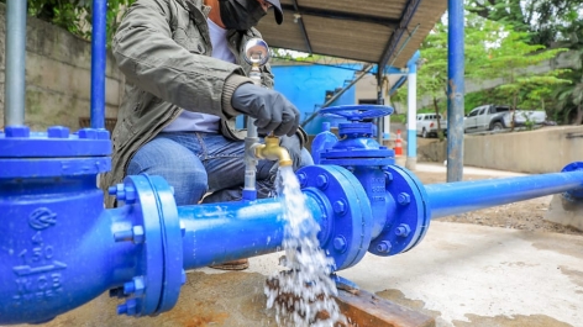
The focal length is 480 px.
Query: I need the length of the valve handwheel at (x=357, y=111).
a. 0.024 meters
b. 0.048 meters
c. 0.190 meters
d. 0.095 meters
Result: c.
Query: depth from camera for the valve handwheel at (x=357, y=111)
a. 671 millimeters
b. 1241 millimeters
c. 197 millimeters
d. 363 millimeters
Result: b.
